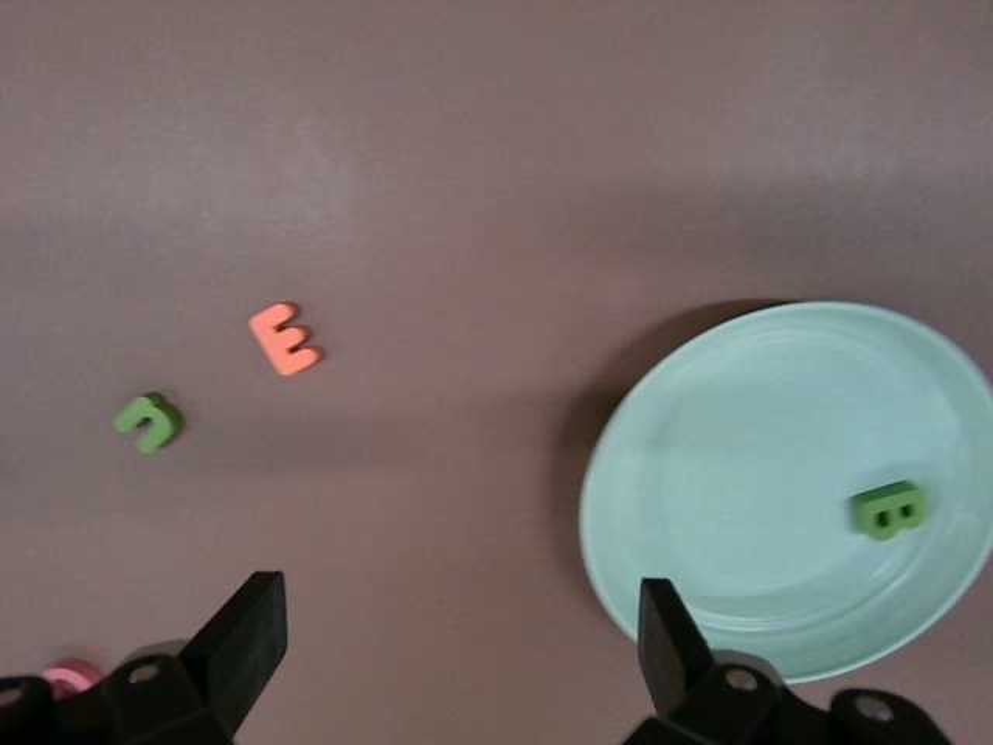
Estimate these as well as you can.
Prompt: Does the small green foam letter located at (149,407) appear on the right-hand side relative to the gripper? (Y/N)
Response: N.

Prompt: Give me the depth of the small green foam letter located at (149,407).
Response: ~29.0 cm.

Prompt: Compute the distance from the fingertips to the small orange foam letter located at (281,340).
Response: ~16.9 cm.

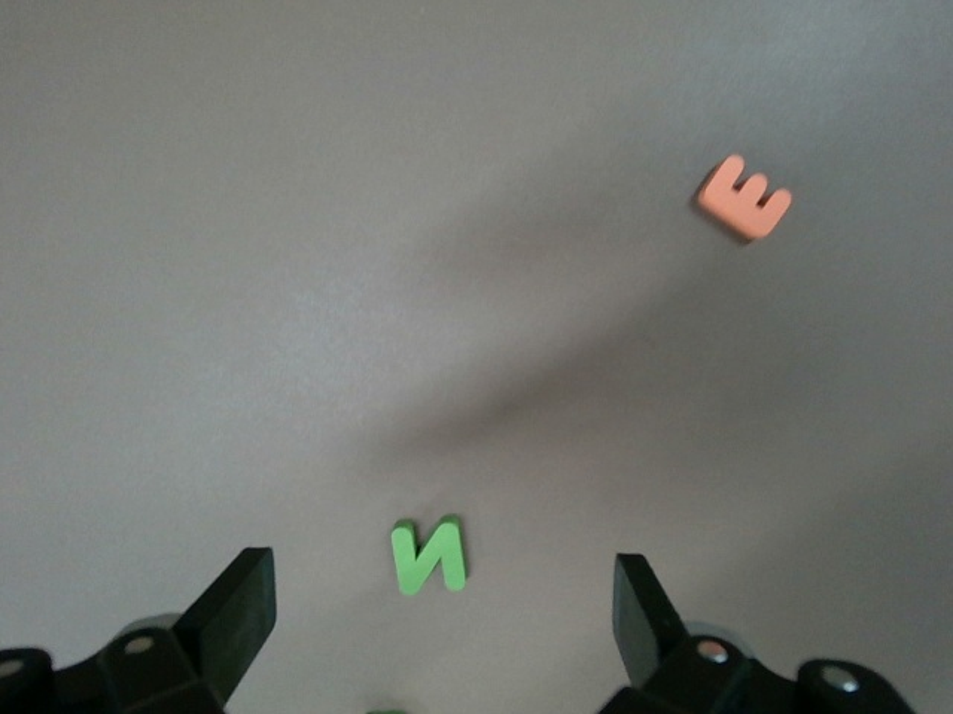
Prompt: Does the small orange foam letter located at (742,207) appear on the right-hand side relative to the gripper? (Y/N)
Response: Y.

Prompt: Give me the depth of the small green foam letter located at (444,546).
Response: ~25.2 cm.

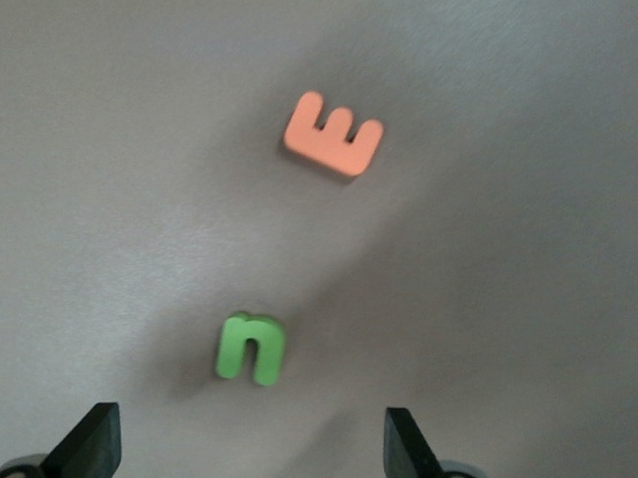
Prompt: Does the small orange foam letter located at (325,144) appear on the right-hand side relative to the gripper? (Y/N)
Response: Y.

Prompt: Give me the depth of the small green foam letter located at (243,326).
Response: ~16.8 cm.

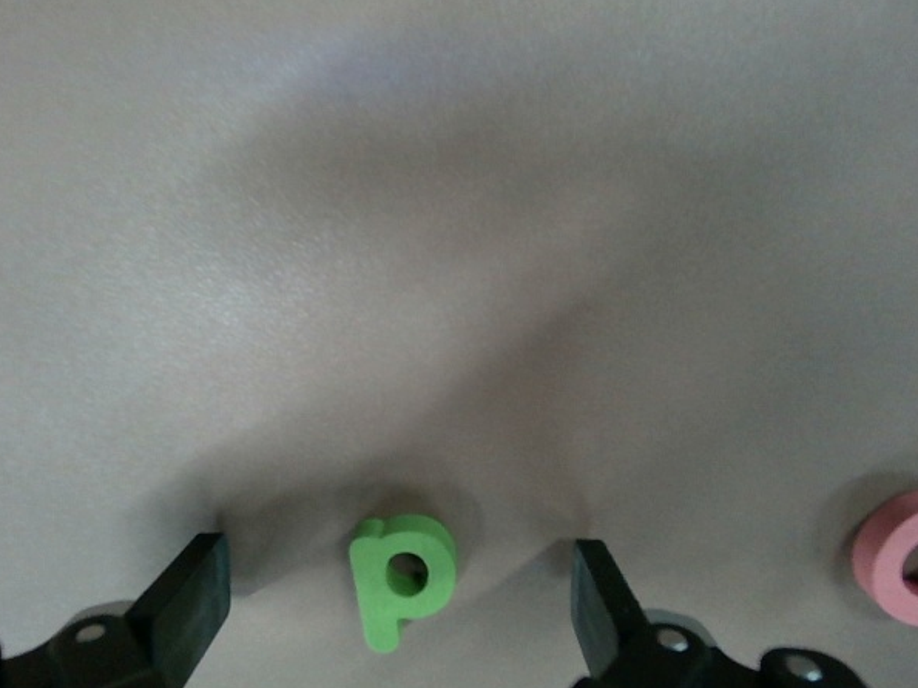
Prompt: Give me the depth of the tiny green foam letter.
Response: ~14.3 cm.

